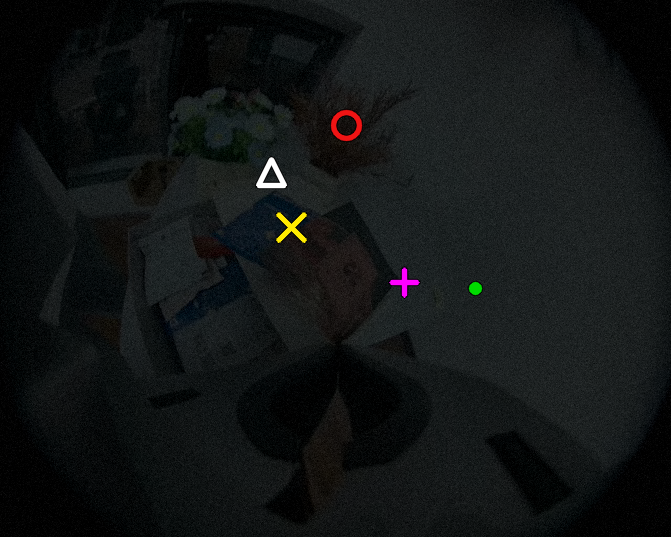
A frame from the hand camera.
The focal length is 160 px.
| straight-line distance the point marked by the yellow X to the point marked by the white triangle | 10.0 inches |
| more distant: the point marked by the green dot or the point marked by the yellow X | the point marked by the green dot |
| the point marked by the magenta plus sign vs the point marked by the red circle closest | the point marked by the red circle |
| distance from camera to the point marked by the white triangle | 13.0 inches |
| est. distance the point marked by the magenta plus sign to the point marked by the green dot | 28.2 inches |
